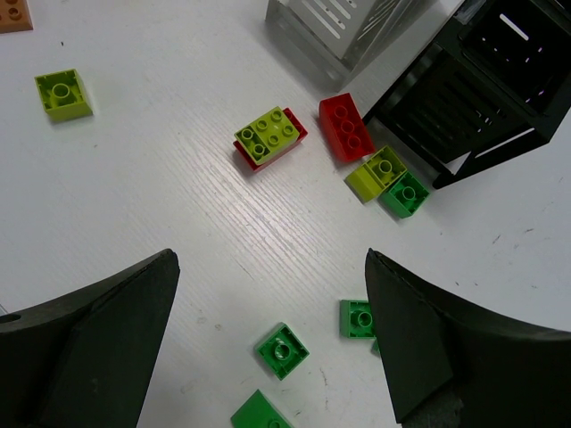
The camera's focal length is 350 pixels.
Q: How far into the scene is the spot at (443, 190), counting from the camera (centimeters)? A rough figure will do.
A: It's roughly 36 cm from the lens.
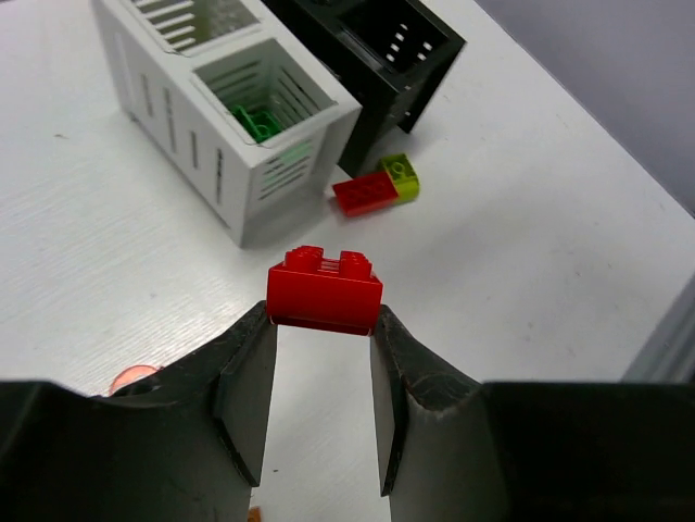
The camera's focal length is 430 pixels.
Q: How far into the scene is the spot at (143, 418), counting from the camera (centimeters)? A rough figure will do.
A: It's roughly 5 cm from the lens.
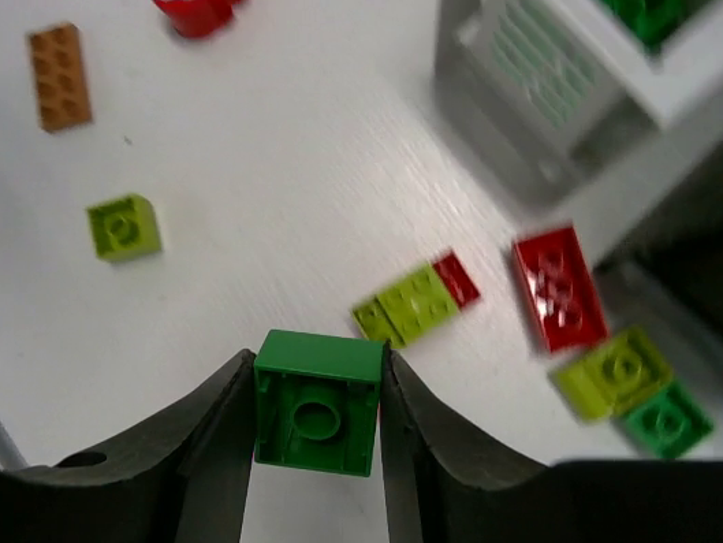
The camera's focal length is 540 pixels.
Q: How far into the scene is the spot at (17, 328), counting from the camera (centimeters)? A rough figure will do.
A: It's roughly 33 cm from the lens.
